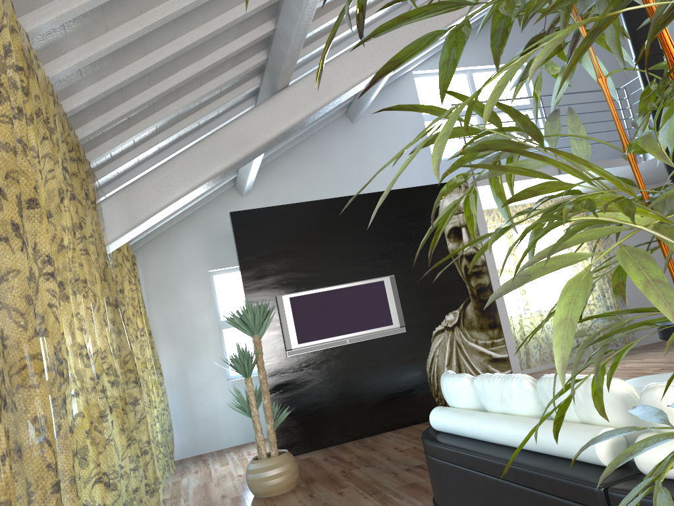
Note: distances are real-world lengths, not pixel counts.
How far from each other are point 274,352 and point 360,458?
1.46 m

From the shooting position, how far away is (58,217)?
11130mm

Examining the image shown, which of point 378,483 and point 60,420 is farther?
point 60,420

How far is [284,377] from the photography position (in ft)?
19.8

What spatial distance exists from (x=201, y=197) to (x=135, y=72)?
3.89 m

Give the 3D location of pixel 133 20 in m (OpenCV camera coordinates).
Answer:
(-1.08, -1.24, 3.10)

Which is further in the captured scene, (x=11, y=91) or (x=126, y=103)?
(x=11, y=91)

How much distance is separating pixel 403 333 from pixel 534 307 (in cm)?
822

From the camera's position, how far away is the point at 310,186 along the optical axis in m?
8.27

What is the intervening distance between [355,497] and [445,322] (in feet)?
9.62

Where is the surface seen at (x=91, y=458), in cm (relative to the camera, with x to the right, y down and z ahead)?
(-314, 262, 747)

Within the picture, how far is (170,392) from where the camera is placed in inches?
288

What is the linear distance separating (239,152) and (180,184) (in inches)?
21.0

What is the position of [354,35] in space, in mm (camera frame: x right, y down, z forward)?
(175, -2173, 5849)

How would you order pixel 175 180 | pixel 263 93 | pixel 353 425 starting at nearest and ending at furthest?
pixel 175 180, pixel 263 93, pixel 353 425

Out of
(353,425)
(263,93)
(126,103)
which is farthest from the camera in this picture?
(353,425)

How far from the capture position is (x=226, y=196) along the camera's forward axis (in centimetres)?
795

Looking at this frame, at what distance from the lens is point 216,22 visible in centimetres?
367

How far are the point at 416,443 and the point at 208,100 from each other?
3539mm

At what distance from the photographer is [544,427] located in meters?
2.15

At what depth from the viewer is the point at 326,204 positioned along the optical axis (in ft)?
21.3

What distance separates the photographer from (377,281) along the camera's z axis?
253 inches

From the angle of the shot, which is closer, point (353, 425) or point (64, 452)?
point (353, 425)
